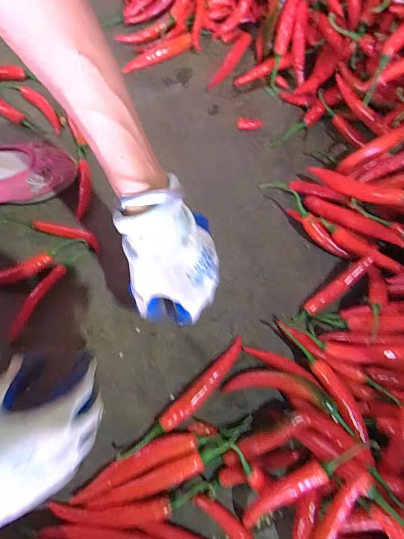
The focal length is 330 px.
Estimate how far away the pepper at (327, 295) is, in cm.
41.4
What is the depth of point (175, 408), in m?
0.373
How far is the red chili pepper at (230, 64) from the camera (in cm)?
57.5
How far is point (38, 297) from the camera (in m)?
0.425
